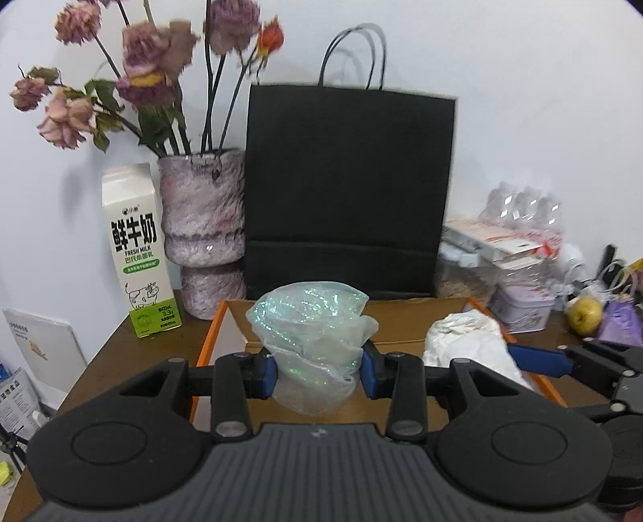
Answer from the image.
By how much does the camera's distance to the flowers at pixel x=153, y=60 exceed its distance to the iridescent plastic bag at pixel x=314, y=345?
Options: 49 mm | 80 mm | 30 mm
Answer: 80 mm
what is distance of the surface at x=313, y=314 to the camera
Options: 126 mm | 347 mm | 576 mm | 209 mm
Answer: 126 mm
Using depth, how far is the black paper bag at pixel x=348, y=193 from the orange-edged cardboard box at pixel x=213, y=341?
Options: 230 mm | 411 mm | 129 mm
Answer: 230 mm
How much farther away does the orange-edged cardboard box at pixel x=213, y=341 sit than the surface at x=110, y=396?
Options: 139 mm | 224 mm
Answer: 224 mm
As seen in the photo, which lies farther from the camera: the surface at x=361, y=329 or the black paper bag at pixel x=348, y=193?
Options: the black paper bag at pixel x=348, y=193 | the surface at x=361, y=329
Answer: the black paper bag at pixel x=348, y=193
